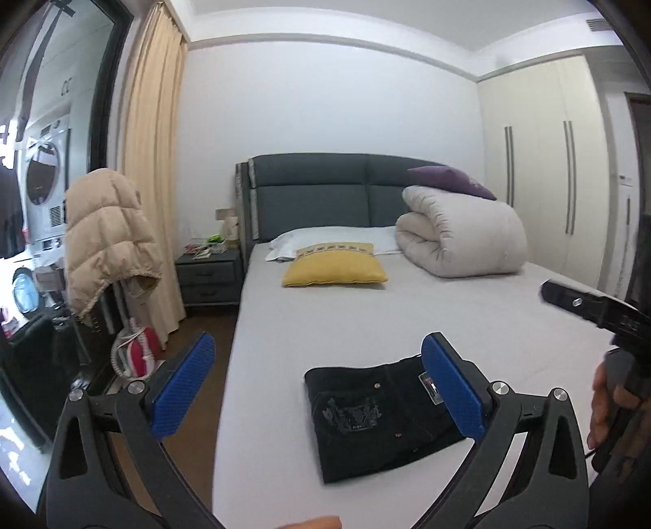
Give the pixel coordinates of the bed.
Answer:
[467,313]

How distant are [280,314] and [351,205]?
159.5 centimetres

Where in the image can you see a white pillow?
(325,240)

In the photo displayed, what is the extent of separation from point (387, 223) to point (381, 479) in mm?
2113

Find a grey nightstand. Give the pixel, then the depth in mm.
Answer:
(208, 276), 1806 mm

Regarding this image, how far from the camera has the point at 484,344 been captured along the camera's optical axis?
489 millimetres

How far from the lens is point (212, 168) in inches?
76.15

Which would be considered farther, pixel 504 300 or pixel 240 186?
pixel 240 186

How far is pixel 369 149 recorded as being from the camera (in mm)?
2098

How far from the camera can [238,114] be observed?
183.1 cm

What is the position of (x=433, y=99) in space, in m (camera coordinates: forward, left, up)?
(2.040, -1.231, 1.852)

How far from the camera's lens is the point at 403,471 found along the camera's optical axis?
229 mm

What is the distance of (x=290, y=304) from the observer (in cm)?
78.3

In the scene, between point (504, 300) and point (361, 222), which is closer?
point (504, 300)

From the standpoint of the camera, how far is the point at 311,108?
6.305ft

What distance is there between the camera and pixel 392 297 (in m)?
0.81

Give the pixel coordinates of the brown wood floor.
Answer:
(195, 448)

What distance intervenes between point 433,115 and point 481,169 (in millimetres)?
866

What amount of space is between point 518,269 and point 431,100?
81.52 inches

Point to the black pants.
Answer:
[377,418]

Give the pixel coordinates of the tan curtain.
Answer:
[150, 162]

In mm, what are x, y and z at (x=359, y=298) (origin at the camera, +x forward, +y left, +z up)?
(811, -132, -90)
